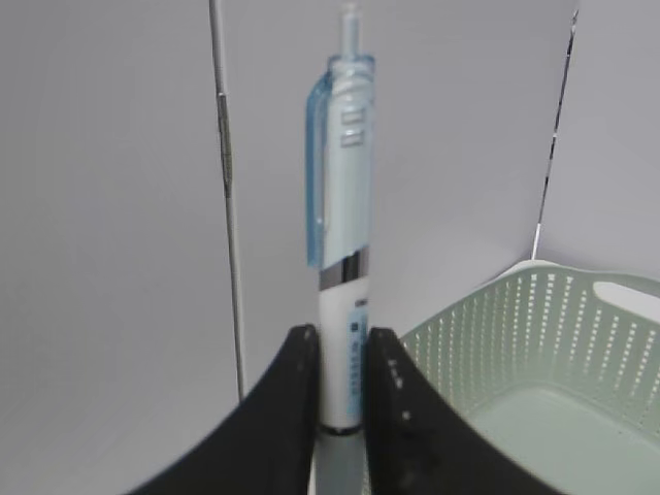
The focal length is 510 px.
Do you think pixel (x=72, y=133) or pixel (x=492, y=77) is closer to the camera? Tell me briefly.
Pixel (x=72, y=133) sits closer.
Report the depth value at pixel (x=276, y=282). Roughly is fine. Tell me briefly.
12 in, roughly.
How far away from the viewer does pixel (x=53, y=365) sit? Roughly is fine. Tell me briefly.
9 in or so.
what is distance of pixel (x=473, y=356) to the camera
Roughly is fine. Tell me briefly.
Around 13 in.
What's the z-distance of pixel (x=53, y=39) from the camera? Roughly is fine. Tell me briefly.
It's 8 in away.
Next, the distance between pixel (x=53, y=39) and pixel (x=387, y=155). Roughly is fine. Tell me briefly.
Somewhere around 8 in.
